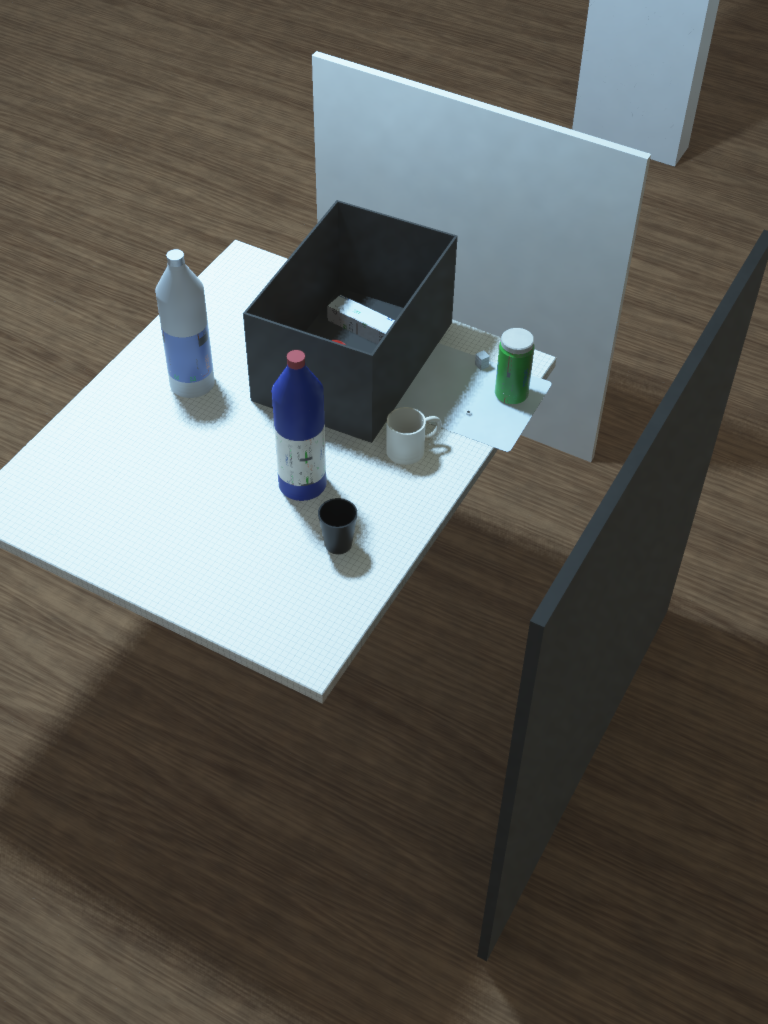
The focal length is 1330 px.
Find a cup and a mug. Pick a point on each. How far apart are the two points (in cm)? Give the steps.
Cup: at (338, 524), depth: about 233.7 cm
Mug: at (408, 435), depth: about 240.9 cm
Gap across the image: about 20.3 cm
Depth gap = 240.9 - 233.7 = 7.2 cm
Distance = sqrt(gap across the image^2 + depth gap^2) = sqrt(20.3^2 + 7.2^2) = 21.5 cm
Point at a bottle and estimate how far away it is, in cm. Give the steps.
Location: (299, 430)
Edge pixels: (274, 426), (324, 424)
Span in pixels = sqrt((324 - 274)^2 + (426 - 424)^2) = 50 px
True span: about 8.6 cm
Distance from the camera = focal length * true span / span in pixels = 1330 * 8.6 / 50 = 228.8 cm
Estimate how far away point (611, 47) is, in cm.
401.3
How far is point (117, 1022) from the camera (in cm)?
241.6
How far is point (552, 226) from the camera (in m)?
2.91
